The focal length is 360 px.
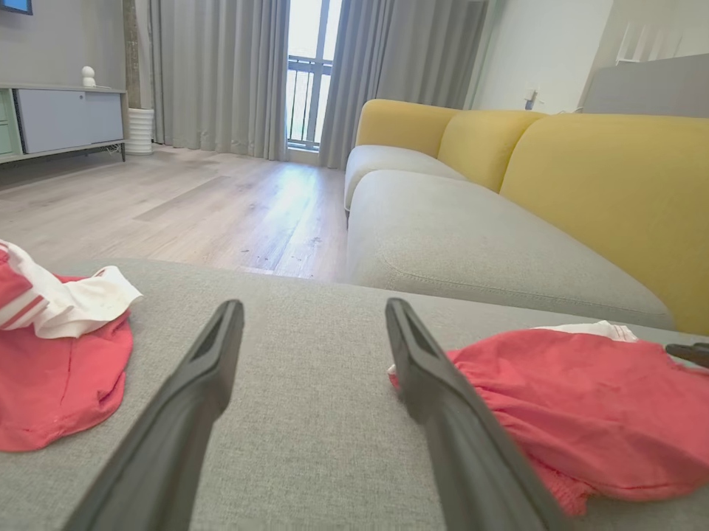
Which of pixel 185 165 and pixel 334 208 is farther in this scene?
pixel 185 165

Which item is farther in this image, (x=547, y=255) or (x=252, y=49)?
(x=252, y=49)

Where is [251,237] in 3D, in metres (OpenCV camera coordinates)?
(-0.464, -0.129, 1.591)

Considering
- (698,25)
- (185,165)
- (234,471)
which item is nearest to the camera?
(234,471)

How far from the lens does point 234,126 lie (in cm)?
352.7

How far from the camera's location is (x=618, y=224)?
0.934m

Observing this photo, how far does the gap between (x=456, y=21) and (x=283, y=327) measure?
12.333 feet

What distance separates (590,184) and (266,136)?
312.0 cm

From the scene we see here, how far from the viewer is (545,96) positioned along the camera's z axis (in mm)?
2037

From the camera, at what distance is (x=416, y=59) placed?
3.353 m

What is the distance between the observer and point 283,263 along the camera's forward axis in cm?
139.5

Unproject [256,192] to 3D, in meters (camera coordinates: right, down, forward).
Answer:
(-0.638, -0.475, 2.316)

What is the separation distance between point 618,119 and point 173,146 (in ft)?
11.982

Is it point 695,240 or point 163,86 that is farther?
point 163,86

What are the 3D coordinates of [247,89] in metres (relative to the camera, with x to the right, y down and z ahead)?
(-1.025, -1.695, 3.421)

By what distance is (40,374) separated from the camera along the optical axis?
0.217 m

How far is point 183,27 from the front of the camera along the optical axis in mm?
3199

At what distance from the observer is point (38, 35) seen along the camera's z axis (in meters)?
2.007

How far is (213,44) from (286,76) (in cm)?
73.2

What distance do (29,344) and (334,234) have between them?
1617mm

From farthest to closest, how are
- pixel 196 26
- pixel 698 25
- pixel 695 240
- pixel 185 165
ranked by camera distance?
1. pixel 196 26
2. pixel 185 165
3. pixel 698 25
4. pixel 695 240

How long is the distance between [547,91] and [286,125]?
2348 millimetres

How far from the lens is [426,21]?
3.248 meters
